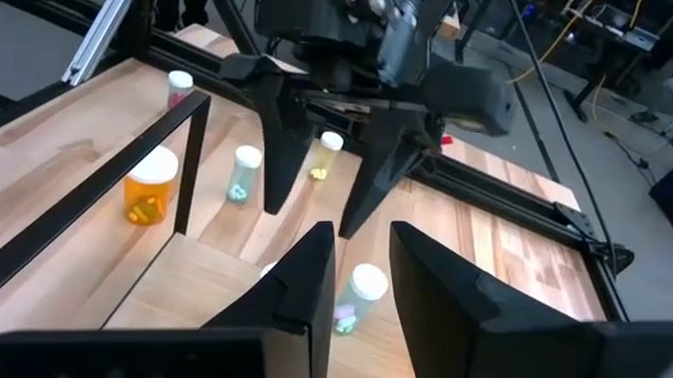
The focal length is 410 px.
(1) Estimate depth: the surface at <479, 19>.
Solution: 143.7 inches
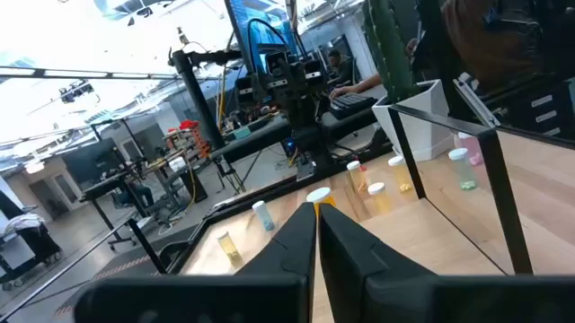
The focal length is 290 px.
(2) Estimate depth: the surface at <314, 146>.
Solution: 28.7 inches
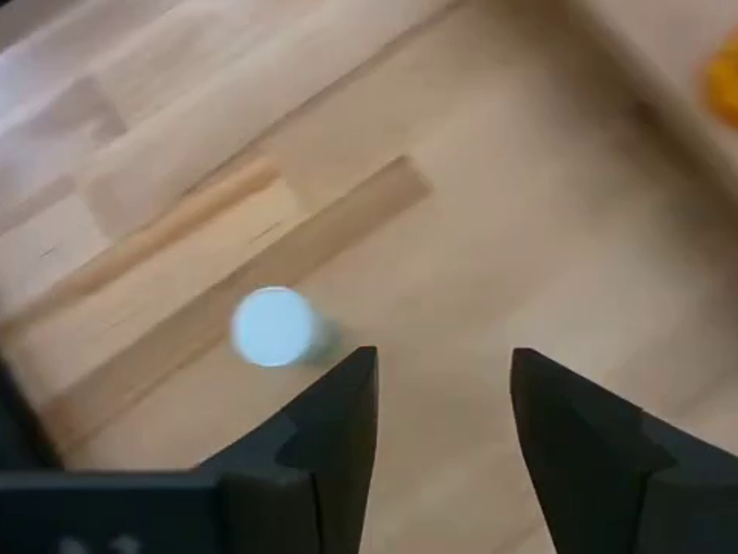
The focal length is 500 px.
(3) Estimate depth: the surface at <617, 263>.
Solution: 8.5 inches
